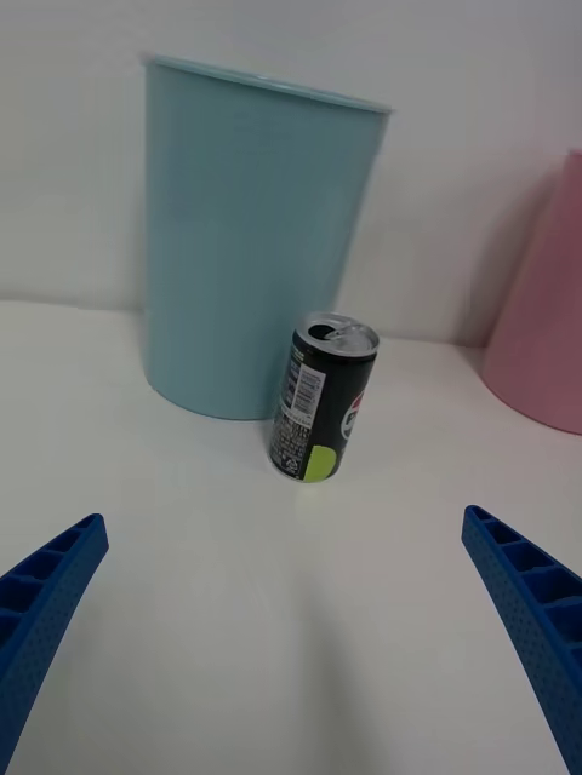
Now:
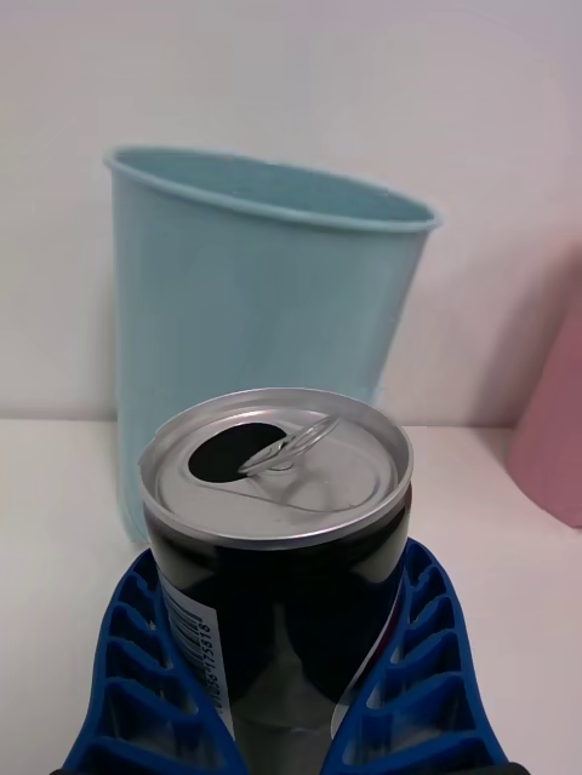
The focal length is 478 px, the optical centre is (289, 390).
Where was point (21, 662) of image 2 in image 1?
[65, 440]
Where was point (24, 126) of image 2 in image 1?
[78, 48]
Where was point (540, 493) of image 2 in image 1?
[499, 388]
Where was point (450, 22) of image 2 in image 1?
out of view
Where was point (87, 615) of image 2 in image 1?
[114, 422]
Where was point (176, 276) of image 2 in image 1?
[187, 138]
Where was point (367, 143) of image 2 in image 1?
[356, 71]
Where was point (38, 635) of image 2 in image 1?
[77, 428]
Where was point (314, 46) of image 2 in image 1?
out of view
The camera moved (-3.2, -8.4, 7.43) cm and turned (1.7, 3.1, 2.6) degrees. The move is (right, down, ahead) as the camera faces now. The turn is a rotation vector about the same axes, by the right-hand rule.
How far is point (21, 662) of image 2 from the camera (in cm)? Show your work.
In image 1: (65, 440)
Lens distortion: small
With the camera's turn undone = (65, 440) rotated by (-1.7, -3.1, -2.6) degrees = (35, 467)
Parallax in y = 467 − 662 = -195 px
Pixels from centre = 467 − 390 = 77 px
Depth = (focal length × move down − pixels from centre × move ahead) ÷ parallax = (478 × (-8.4) − 77 × 7.43) ÷ (-195) = (-4015.2 − 572.11) ÷ (-195) = -4587.31 ÷ (-195) = 23.5 cm
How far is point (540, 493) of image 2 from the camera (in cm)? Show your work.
In image 1: (499, 388)
Lens distortion: small
With the camera's turn undone = (499, 388) rotated by (-1.7, -3.1, -2.6) degrees = (469, 393)
Parallax in y = 393 − 493 = -100 px
Pixels from centre = 393 − 390 = 3 px
Depth = (focal length × move down − pixels from centre × move ahead) ÷ parallax = (478 × (-8.4) − 3 × 7.43) ÷ (-100) = (-4015.2 − 22.29) ÷ (-100) = -4037.49 ÷ (-100) = 40.4 cm
